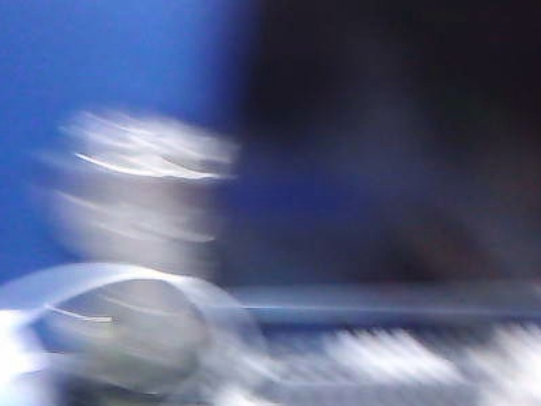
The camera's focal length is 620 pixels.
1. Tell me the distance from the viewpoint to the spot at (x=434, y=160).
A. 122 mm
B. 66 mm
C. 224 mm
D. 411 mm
D. 411 mm
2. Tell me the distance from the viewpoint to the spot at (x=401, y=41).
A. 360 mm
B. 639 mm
A. 360 mm
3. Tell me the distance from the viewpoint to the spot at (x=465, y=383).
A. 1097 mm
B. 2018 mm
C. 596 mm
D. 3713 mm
C. 596 mm
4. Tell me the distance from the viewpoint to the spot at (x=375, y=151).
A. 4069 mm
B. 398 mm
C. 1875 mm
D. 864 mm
B. 398 mm
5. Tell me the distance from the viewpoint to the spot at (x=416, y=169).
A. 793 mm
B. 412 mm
B. 412 mm
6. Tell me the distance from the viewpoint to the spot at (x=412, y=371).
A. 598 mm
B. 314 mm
A. 598 mm
